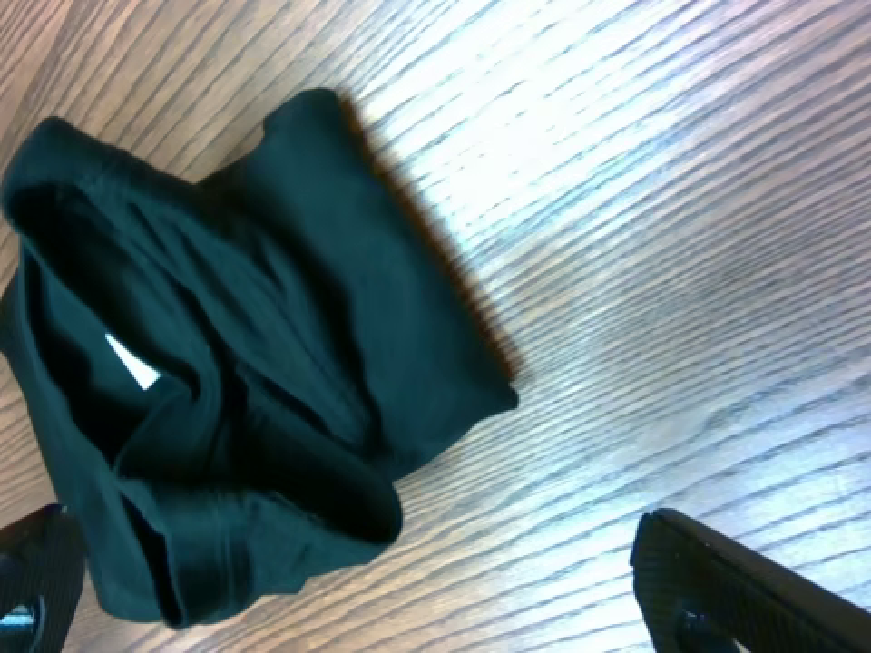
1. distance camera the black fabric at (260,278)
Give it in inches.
8
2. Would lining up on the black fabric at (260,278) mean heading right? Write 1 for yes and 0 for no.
0
